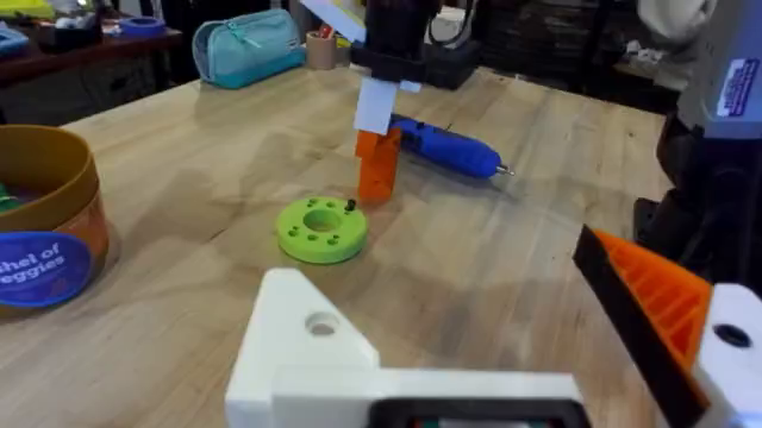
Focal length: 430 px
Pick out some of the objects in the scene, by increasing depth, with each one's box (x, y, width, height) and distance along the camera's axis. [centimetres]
brown plastic tub: [0, 125, 108, 191], 38.2 cm
green round disc: [276, 196, 92, 68], 43.9 cm
teal pencil case: [193, 10, 113, 79], 71.2 cm
brown cup: [306, 32, 31, 38], 84.0 cm
blue tape roll: [119, 17, 46, 20], 129.5 cm

